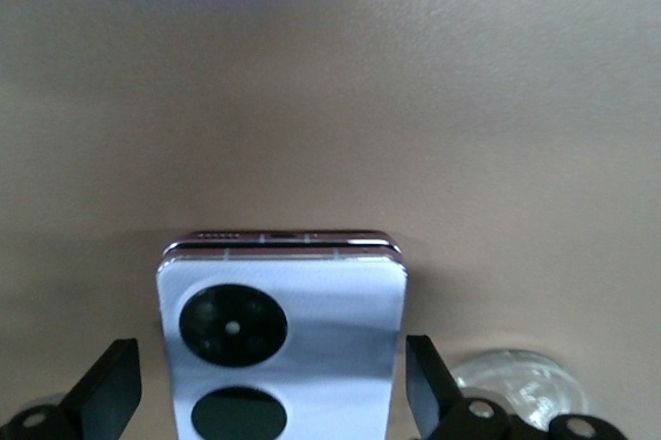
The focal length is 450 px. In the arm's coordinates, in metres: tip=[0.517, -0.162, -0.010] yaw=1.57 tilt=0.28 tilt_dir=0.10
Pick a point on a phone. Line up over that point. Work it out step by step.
Phone: pixel (283, 319)
Spot straight below the gripper: (273, 344)
Error right in the image ≈ 0.005 m
Error up in the image ≈ 0.027 m
Image right, in the arm's axes = (cos(yaw), sin(yaw)) = (cos(1.57), sin(1.57)) = (0.001, 1.000)
Image up, in the arm's axes = (-sin(yaw), cos(yaw)) = (-1.000, 0.001)
Move = error right × image right + error up × image up = 0.005 × (0.001, 1.000) + 0.027 × (-1.000, 0.001) = (-0.027, 0.005) m
Goal = tip + move = (0.517, -0.162) + (-0.027, 0.005) = (0.490, -0.157) m
Distance to move = √((-0.027)² + 0.005²) = 0.027 m
Lined up before moving (within 0.02 m)? 0.027 ≥ 0.02, so no
